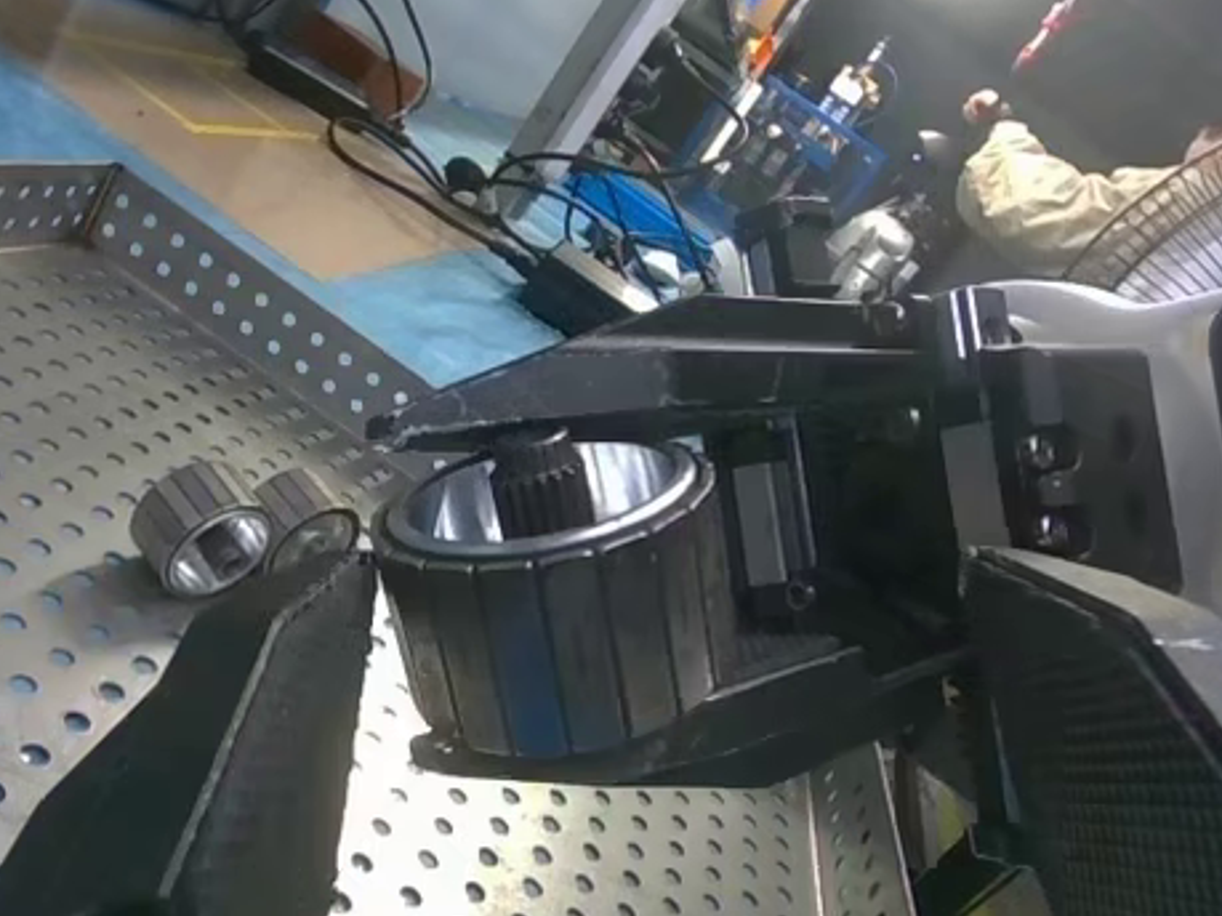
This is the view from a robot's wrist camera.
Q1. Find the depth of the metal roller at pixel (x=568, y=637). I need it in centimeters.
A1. 9.7 cm

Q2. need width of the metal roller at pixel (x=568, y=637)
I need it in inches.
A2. 1.3 in

